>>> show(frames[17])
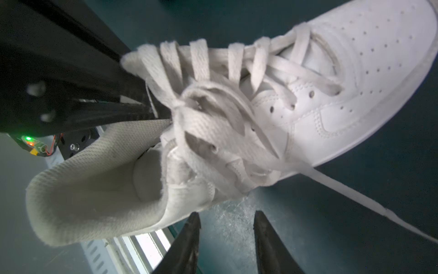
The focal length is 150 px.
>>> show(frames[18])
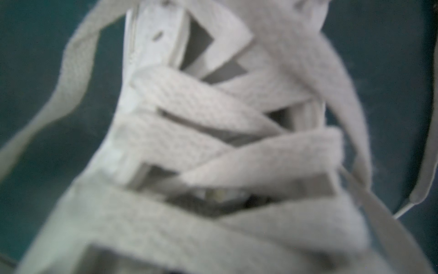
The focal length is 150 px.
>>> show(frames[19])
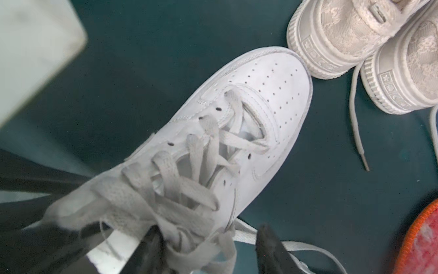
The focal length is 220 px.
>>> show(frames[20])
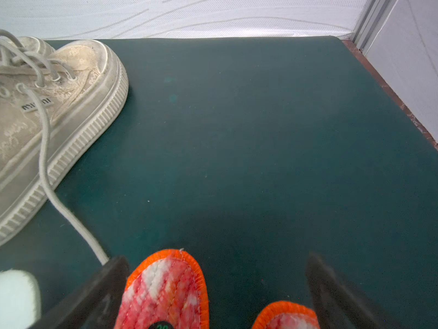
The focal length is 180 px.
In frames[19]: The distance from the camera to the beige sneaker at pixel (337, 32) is 7.6 inches.
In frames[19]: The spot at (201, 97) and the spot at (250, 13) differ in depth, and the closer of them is the spot at (201, 97).
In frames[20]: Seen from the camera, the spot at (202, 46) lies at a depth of 14.1 inches.
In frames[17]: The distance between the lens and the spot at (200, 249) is 7.0 inches.
